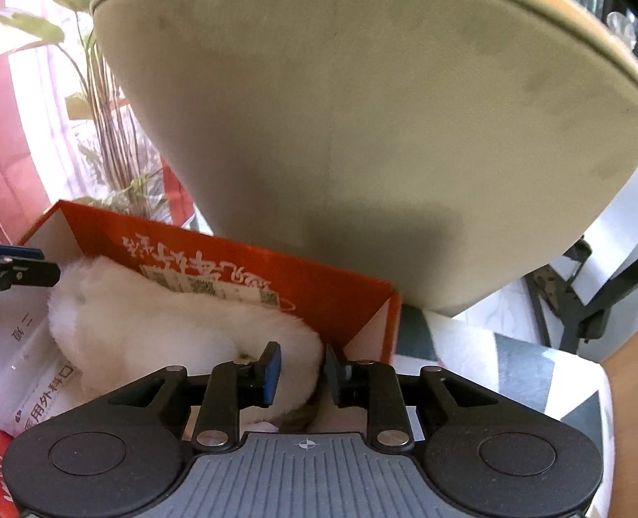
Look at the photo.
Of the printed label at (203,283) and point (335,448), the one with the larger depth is the printed label at (203,283).
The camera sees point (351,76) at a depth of 12.1 centimeters.
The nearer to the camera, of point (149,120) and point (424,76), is point (424,76).
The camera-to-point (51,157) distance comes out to 35.4 centimeters.
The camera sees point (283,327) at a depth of 18.7 centimeters.
